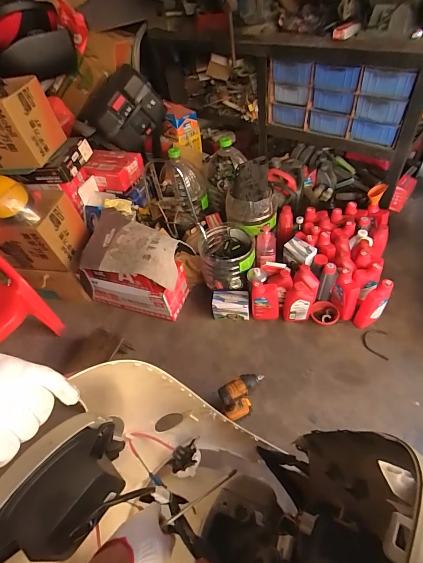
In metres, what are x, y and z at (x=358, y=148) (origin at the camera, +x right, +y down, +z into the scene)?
(0.761, -0.689, 1.622)

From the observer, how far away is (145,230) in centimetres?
150.6

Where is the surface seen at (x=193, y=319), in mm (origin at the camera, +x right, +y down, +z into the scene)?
(-87, 183, 1522)

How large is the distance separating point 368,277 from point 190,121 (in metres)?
1.39

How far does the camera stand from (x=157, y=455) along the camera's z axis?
0.67 metres

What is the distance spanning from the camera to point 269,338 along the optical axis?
1.40m

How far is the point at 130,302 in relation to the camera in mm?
1525

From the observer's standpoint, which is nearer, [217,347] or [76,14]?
[217,347]

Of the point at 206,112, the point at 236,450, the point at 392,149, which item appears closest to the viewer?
the point at 236,450

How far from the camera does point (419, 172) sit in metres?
2.08

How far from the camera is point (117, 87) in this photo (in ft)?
5.26

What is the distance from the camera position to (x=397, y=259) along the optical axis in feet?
5.38

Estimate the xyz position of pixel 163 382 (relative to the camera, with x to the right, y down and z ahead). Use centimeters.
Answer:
(-7.9, 16.8, 52.0)

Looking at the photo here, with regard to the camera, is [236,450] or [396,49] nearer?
[236,450]

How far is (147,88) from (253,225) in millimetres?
935

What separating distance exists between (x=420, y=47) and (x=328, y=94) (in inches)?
14.89

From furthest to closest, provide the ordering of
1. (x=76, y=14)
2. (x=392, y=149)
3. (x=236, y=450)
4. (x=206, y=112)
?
(x=206, y=112), (x=76, y=14), (x=392, y=149), (x=236, y=450)

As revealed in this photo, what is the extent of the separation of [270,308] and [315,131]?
0.97 meters

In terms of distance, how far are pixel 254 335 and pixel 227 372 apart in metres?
0.21

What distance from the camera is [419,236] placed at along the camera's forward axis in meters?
1.75

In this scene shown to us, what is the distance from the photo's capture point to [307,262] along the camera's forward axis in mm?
1417

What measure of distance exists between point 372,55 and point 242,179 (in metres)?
0.71

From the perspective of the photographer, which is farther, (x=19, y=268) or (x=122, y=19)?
(x=122, y=19)
